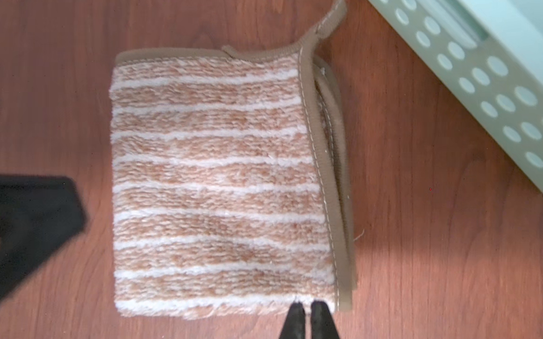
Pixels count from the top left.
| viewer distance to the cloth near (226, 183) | 16.6 centimetres |
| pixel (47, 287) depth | 20.6 centimetres |
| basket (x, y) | (436, 62) |
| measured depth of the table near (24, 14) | 22.2 centimetres |
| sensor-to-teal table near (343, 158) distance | Can't see any teal table |
